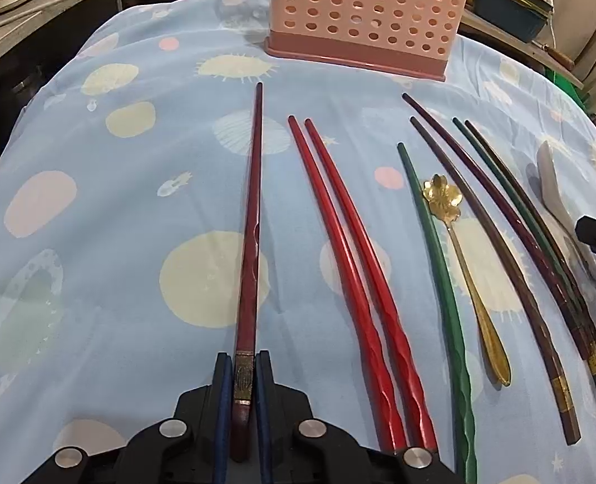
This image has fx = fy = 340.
Would the spot at (128, 155) be farther from the viewpoint than the spot at (0, 246)? Answer yes or no.
Yes
Would the spot at (427, 437) be farther from the viewpoint than the spot at (251, 67)? Answer yes or no.
No
Would the spot at (133, 65) be farther from the viewpoint than the spot at (256, 267)? Answer yes or no.
Yes
Checking: how far is the spot at (481, 59) from my camera right now in millimeters?
360
Measure the straight-line distance from the spot at (128, 155) to the spot at (427, 437). (in millimeters)
205
So how far is the spot at (251, 67) from the spot at (481, 59) in millimeters?
318
